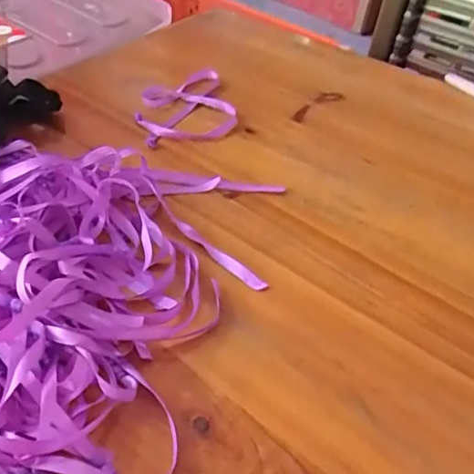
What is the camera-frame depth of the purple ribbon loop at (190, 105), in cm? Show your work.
Opposite edges: (146, 140), (236, 111)
True span across the view ≈ 10.7 cm
Span in the image = √((236 - 146)² + (140 - 111)²) = 95 px
Focal length ≈ 550 px
Distance = focal length × true span / span in the image = 550 × 10.7 / 95 = 61.9 cm
